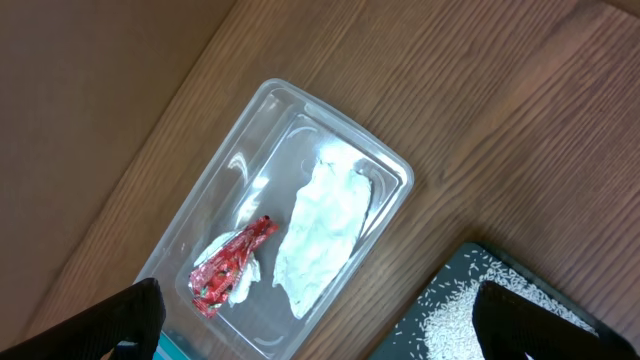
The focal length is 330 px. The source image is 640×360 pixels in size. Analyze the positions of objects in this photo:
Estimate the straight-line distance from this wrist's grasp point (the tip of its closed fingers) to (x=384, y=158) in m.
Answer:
0.296

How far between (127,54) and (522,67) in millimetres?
468

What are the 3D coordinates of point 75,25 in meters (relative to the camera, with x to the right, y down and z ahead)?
(-0.248, -0.158, 0.330)

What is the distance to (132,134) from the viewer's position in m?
0.476

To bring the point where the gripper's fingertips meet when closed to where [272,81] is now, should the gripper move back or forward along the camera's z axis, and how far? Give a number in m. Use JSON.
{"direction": "forward", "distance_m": 0.240}

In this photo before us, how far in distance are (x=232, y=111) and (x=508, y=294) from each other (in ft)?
1.429

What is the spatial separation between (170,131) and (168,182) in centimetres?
7.7

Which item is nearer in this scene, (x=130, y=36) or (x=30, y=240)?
(x=130, y=36)

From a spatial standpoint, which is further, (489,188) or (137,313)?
(489,188)

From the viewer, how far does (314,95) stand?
431 millimetres

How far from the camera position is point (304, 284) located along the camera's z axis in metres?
0.395

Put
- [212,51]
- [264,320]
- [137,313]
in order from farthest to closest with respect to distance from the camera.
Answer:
1. [212,51]
2. [264,320]
3. [137,313]

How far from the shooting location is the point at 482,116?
1.231 ft

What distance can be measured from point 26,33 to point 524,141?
1.700 ft

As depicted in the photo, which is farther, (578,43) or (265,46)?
(265,46)

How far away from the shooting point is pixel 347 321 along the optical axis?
40.4cm

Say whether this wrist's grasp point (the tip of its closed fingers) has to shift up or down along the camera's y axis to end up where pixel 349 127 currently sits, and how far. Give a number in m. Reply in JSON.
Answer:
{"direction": "up", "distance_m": 0.089}

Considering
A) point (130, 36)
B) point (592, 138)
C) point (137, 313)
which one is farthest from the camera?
point (130, 36)

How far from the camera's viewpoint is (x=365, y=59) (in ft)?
1.362

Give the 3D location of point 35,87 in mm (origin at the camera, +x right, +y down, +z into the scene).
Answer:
(-294, -95, 335)

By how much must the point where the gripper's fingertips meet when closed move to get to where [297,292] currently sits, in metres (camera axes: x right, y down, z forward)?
(-0.024, 0.104, 0.300)

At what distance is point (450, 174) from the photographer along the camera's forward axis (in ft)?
1.251

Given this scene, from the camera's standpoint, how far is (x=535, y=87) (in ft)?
1.187

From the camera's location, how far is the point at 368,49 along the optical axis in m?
0.415

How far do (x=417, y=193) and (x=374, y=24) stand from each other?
0.729 ft

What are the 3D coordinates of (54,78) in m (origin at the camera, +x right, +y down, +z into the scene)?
(-0.282, -0.108, 0.345)

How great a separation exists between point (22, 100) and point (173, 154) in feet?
0.601
